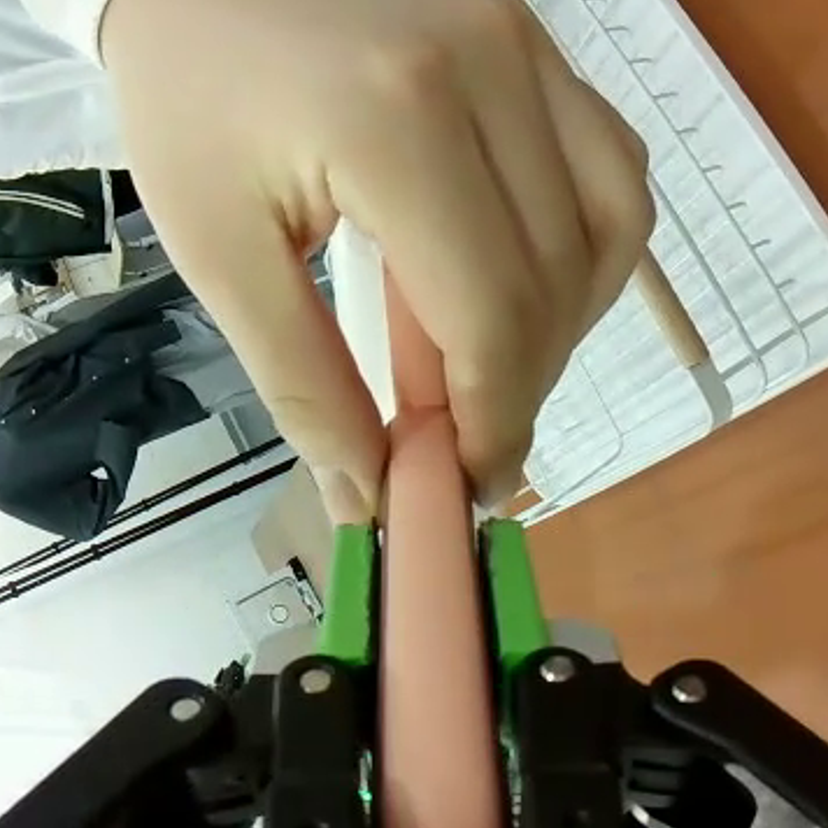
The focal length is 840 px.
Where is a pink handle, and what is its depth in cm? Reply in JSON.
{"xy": [429, 675], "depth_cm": 11.4}
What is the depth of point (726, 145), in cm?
47.1
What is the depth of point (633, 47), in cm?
50.0
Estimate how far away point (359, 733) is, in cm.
10.3
